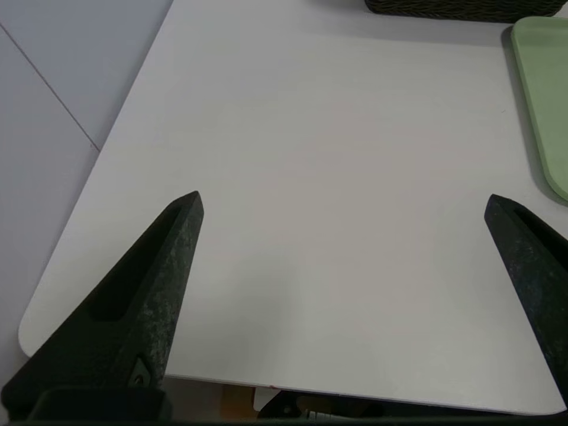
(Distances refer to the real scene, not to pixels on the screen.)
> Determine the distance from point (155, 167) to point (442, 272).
274 millimetres
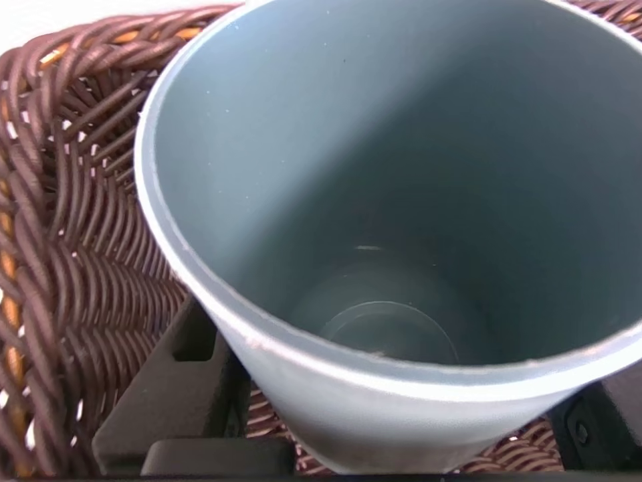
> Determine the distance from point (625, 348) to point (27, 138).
136 millimetres
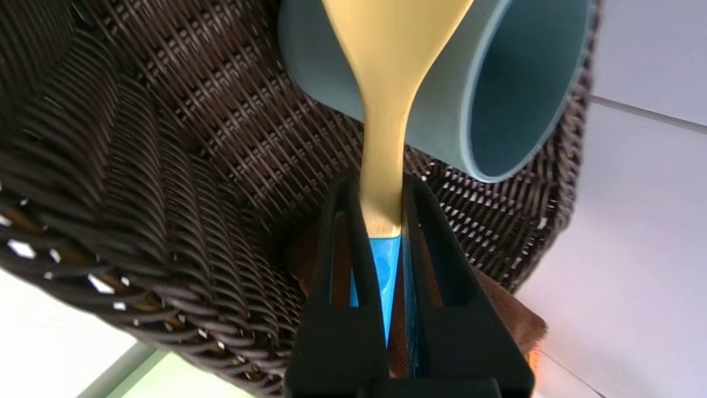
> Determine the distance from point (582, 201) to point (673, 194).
59 millimetres
